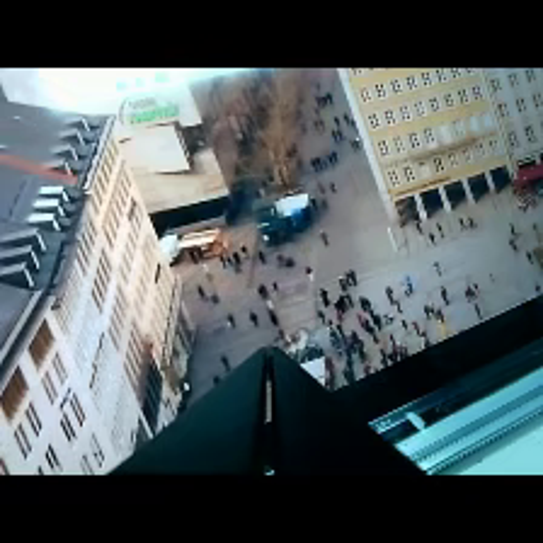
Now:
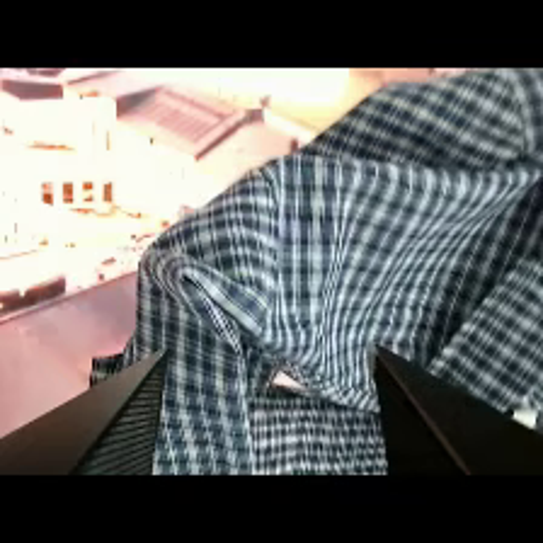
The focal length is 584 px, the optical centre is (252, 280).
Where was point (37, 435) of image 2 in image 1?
on the gripper
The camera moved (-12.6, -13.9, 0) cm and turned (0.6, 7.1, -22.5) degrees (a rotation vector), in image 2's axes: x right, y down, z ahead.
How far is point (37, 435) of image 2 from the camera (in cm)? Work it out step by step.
In image 1: it moves with the camera, so can't triangulate
Depth by eye ≈ 11.1 cm
